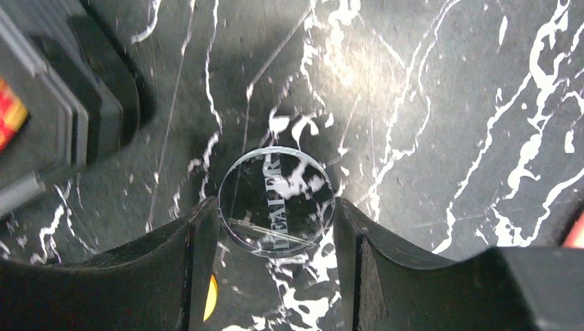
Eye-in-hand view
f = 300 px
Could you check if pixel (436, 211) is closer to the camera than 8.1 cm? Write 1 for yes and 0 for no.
0
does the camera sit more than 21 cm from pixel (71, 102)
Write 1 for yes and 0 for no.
0
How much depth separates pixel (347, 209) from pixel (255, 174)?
2.9 cm
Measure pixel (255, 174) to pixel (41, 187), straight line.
8.2 cm
